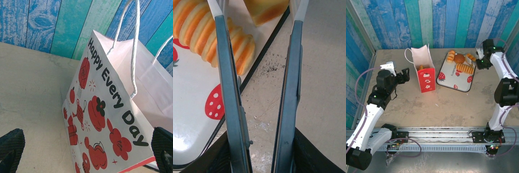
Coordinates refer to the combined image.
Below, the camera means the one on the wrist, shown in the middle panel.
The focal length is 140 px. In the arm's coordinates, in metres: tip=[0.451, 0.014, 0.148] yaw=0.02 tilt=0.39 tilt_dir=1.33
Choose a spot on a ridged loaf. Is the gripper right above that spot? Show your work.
Ridged loaf: at (198, 32)
Going straight down, the gripper lands at: (253, 97)
Offset right in the image ≈ -0.067 m
Offset up in the image ≈ 0.089 m
Image right, in the arm's axes = (cos(yaw), sin(yaw)) = (cos(0.02), sin(0.02)) = (1.000, 0.020)
Image up, in the arm's axes = (-sin(yaw), cos(yaw)) = (-0.020, 1.000)
Move = offset right × image right + offset up × image up = -0.067 × (1.000, 0.020) + 0.089 × (-0.020, 1.000) = (-0.069, 0.088) m
Target = tip + move = (0.451, 0.014) + (-0.069, 0.088) = (0.382, 0.102) m
Distance to move = √((-0.069)² + 0.088²) = 0.112 m
Lined up (within 0.02 m)? 0.112 ≥ 0.02, so no
